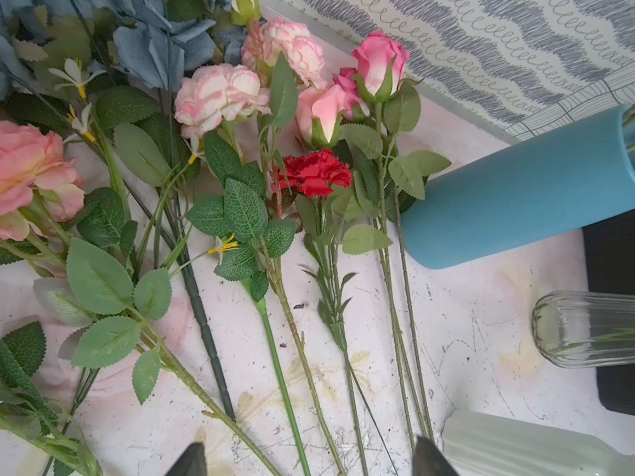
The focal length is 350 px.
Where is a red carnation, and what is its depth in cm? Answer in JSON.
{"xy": [315, 170], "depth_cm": 30.5}
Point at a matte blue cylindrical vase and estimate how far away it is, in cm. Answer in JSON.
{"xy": [567, 179], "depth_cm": 26.9}
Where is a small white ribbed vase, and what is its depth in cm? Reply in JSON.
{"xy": [557, 463], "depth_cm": 29.7}
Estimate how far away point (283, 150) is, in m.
0.365
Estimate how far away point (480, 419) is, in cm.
38.0
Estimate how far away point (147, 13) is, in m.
0.257
